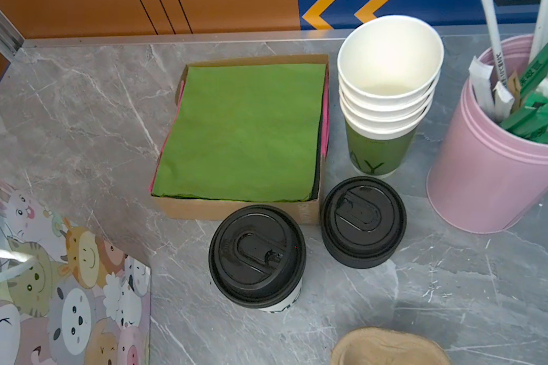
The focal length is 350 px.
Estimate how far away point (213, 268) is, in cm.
32.0
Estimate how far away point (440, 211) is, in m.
0.405
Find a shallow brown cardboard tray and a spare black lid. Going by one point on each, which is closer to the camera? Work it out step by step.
Shallow brown cardboard tray: at (184, 209), depth ≈ 44.8 cm
Spare black lid: at (362, 219), depth ≈ 37.0 cm
Depths: 37.0 < 44.8
Closer to the camera: spare black lid
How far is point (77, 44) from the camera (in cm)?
67.8
